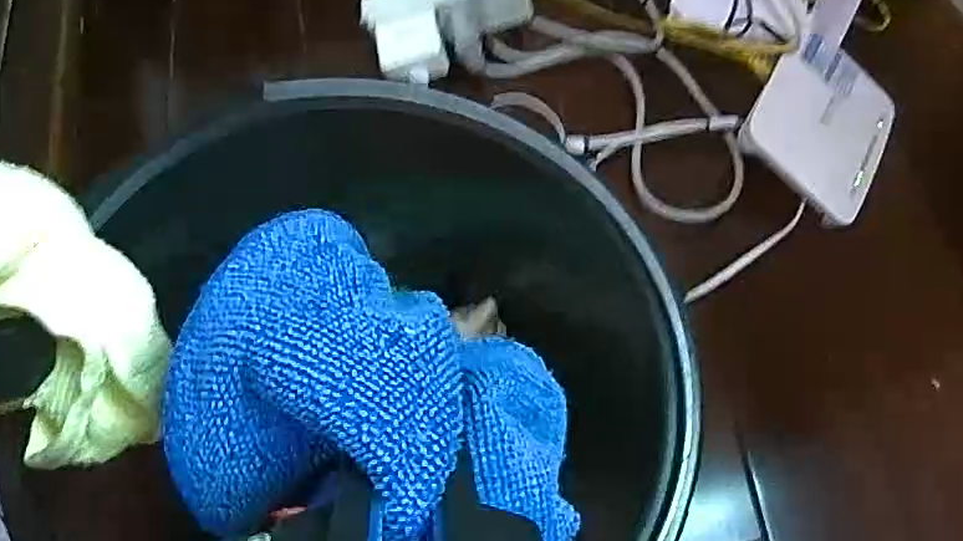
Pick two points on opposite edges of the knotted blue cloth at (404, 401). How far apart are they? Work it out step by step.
Actual size ≈ 6.6 cm
Opposite edges: (173, 352), (565, 436)
Size in the image = sqrt((565 - 173)^2 + (436 - 352)^2) = 401 px
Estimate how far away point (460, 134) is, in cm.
29.2
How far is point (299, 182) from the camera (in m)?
0.33
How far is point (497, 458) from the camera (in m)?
0.11
